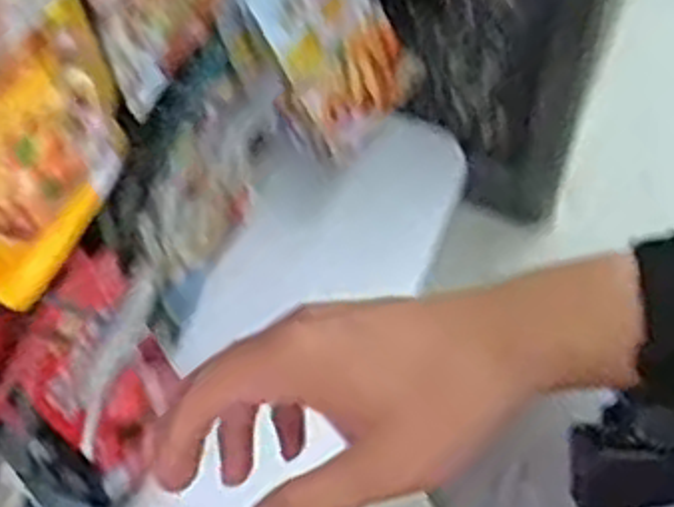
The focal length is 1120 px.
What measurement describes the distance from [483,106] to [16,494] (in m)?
0.696

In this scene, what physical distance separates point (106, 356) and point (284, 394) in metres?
0.365

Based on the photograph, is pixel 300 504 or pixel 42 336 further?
pixel 42 336

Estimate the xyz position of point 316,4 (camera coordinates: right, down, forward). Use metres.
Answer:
(-0.019, -0.226, 1.019)

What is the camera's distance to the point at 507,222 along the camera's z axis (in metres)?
1.304

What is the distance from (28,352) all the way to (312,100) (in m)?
0.365

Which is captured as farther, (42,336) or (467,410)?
(42,336)

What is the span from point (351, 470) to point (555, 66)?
834 mm

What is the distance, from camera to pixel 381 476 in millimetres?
414

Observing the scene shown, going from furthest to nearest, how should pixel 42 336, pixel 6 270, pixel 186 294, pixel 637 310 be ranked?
pixel 186 294
pixel 42 336
pixel 6 270
pixel 637 310

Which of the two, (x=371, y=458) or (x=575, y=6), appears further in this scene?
(x=575, y=6)

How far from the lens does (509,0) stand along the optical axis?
3.606ft

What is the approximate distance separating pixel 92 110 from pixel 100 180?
0.048 meters

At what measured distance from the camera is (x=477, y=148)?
1.242 metres

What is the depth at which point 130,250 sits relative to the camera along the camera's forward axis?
36.47 inches

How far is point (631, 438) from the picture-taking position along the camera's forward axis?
0.410 meters

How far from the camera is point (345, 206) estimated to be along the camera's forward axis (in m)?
1.168

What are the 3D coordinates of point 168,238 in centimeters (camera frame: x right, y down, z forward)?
(-14.3, -1.3, 96.8)

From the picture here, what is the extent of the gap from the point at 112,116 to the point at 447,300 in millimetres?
398

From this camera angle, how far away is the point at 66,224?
28.30 inches

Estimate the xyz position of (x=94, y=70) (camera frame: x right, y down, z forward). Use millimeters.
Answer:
(-152, -115, 714)

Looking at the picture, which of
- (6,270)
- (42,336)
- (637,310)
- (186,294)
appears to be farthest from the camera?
(186,294)

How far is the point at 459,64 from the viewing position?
116.8 centimetres
